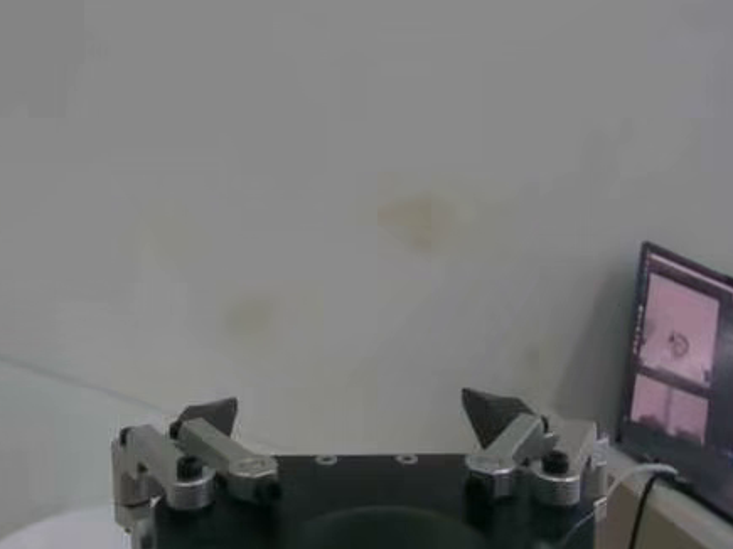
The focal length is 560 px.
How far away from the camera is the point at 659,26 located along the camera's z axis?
71.9 centimetres

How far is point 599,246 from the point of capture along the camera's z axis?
739 mm

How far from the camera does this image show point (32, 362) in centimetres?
59.9

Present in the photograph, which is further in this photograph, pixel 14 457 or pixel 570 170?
pixel 570 170

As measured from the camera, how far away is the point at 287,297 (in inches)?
25.91

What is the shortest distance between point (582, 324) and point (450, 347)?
0.18 metres

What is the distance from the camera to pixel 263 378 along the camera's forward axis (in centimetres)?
66.2

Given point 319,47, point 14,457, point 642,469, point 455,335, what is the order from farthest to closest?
point 455,335 → point 319,47 → point 642,469 → point 14,457

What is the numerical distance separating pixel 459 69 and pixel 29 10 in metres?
0.48

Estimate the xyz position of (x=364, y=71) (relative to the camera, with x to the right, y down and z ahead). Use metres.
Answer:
(-0.003, -0.236, 0.648)

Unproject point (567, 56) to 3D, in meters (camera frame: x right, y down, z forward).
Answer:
(0.245, -0.268, 0.699)

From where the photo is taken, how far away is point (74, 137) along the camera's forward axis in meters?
0.59

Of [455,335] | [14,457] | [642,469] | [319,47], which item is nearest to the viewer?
[14,457]

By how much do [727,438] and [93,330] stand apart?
2.507 feet

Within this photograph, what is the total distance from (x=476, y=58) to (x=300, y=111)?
0.22m

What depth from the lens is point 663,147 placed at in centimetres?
74.1

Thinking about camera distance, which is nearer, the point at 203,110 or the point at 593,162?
the point at 203,110

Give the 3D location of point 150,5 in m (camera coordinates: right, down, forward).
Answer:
(-0.239, -0.297, 0.596)

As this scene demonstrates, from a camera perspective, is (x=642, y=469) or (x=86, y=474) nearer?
(x=86, y=474)

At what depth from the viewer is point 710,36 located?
0.73 meters

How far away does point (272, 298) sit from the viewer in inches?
25.76

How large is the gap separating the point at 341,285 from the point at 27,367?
14.52 inches

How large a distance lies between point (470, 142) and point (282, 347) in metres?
0.34
